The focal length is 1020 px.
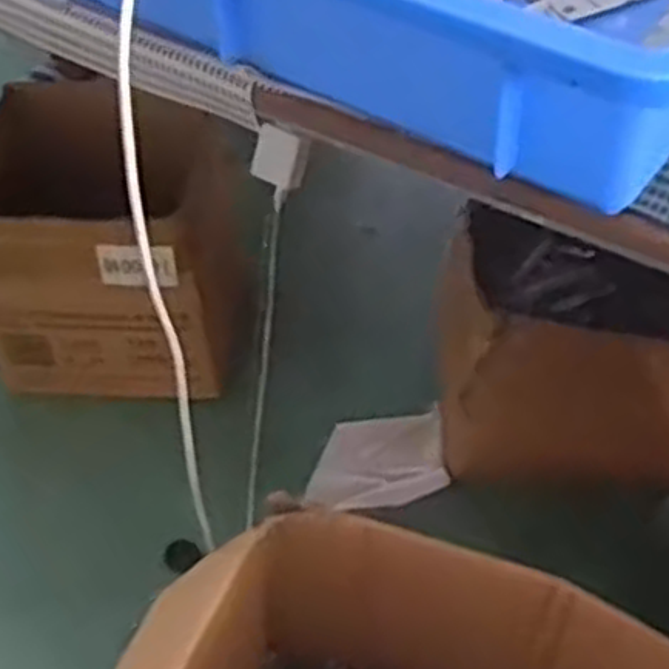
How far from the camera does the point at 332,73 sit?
42.9cm

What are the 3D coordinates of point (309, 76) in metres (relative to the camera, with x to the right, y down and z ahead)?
(-0.011, -0.114, 0.441)

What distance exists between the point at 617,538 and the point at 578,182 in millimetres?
789

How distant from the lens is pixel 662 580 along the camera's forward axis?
107.1 centimetres

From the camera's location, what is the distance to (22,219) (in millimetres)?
1077

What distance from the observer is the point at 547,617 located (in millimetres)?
668

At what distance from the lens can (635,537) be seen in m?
1.09

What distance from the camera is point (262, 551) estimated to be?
680 millimetres

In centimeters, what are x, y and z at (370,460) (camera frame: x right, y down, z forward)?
(4.7, 15.4, 128.7)

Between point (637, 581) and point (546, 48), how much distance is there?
2.902 feet

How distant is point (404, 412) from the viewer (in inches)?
49.38

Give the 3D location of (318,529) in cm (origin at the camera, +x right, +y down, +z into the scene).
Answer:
(-1.0, 12.8, 69.2)

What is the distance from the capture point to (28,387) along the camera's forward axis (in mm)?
1276

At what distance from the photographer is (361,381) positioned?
4.019ft

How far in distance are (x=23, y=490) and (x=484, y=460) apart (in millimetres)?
683
